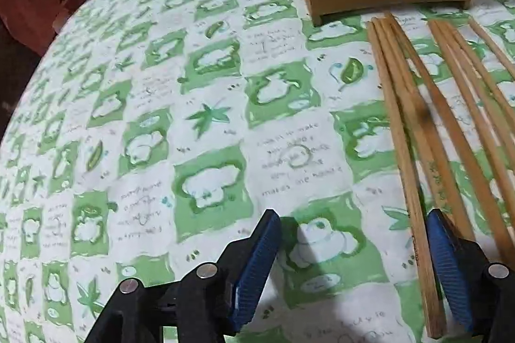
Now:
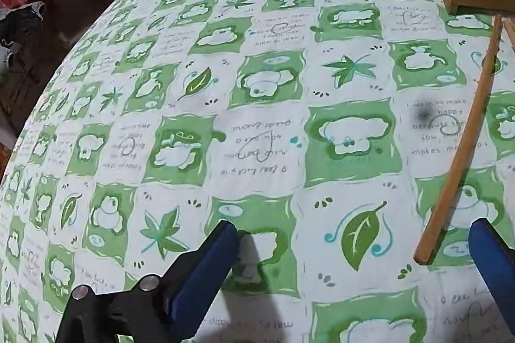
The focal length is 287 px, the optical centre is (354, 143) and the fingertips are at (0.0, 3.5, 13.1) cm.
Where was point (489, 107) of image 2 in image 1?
[346, 125]
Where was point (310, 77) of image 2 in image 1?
[175, 134]
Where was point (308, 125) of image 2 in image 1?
[174, 183]
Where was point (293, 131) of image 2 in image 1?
[163, 191]
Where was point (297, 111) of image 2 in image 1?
[165, 171]
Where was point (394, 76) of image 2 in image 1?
[246, 115]
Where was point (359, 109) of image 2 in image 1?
[213, 159]
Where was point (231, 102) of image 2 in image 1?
[118, 172]
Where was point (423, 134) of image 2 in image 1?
[272, 173]
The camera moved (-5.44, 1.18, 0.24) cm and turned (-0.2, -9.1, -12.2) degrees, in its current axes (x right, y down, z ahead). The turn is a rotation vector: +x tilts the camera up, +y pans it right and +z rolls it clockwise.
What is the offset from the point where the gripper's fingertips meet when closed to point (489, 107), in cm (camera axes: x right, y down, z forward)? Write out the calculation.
Same point in image 1: (346, 125)
Lens distortion: too large to triangulate
Depth by eye ≈ 14.8 cm
Right of the camera ≈ 7.6 cm
Down from the camera ≈ -2.0 cm
Offset = (right, down, depth) - fingertips = (7.6, -2.0, 14.8) - (0.0, 3.5, 13.1) = (7.6, -5.5, 1.7) cm
Would the fingertips close on that exact spot? no
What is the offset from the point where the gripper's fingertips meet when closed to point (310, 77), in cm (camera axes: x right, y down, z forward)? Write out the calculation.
Same point in image 1: (175, 134)
Lens distortion: too large to triangulate
Depth by eye ≈ 16.0 cm
Right of the camera = (x - centre x) * depth / focal length = (310 - 354) * 16.0 / 287 = -2.5 cm
Down from the camera = (y - centre y) * depth / focal length = (77 - 143) * 16.0 / 287 = -3.7 cm
Offset = (right, down, depth) - fingertips = (-2.5, -3.7, 16.0) - (0.0, 3.5, 13.1) = (-2.5, -7.2, 2.9) cm
Would the fingertips close on that exact spot? no
